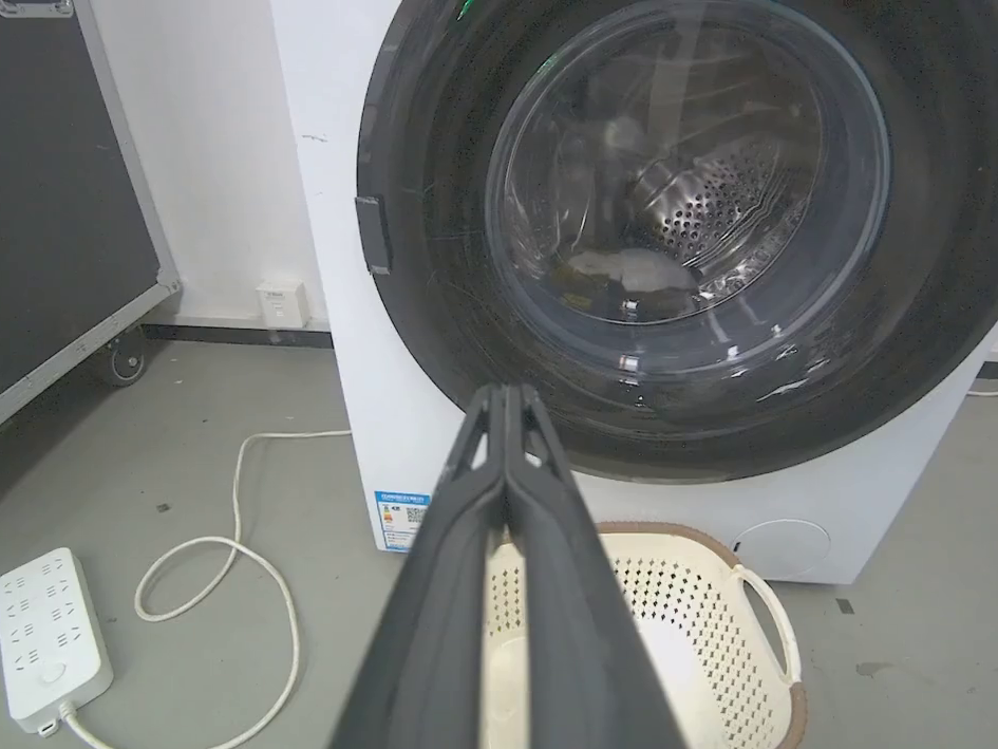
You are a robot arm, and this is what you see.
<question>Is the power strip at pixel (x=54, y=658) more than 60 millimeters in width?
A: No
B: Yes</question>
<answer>B</answer>
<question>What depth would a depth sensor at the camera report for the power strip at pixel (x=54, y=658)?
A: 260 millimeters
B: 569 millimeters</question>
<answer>B</answer>
